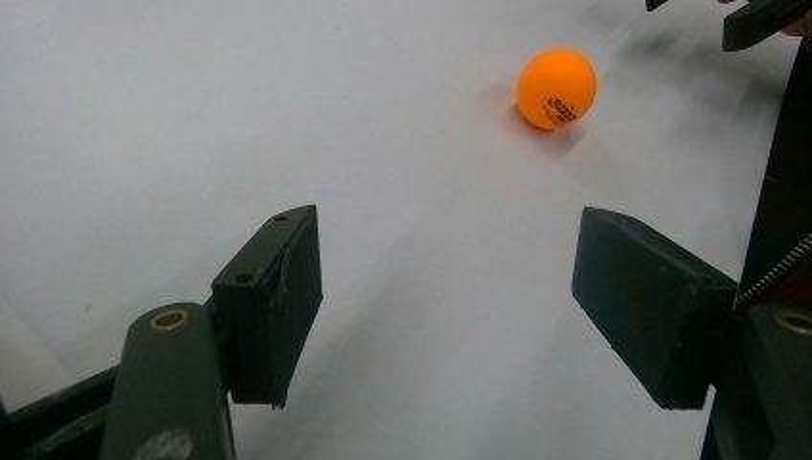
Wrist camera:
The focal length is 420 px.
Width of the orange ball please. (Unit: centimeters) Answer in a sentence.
The real-world width of the orange ball is close to 3.9 cm.
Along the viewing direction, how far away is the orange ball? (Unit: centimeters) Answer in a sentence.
From where the picture was taken, the orange ball is about 20.3 cm away.
